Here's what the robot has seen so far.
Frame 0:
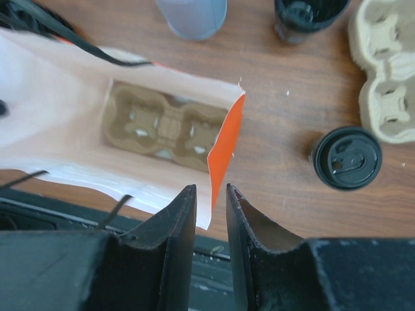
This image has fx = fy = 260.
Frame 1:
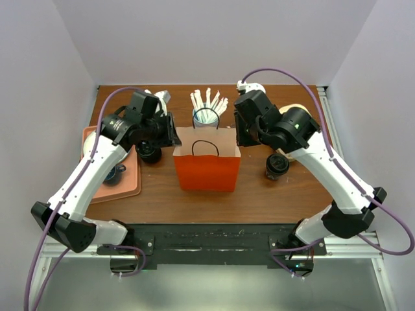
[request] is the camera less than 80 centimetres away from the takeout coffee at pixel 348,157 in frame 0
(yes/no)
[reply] yes
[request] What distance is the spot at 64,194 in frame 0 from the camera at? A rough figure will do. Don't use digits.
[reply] forty-nine centimetres
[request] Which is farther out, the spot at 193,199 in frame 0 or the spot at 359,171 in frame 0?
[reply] the spot at 359,171 in frame 0
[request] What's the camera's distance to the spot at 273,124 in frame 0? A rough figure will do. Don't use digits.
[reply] forty-four centimetres
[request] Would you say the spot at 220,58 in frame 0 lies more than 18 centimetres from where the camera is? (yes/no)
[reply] yes
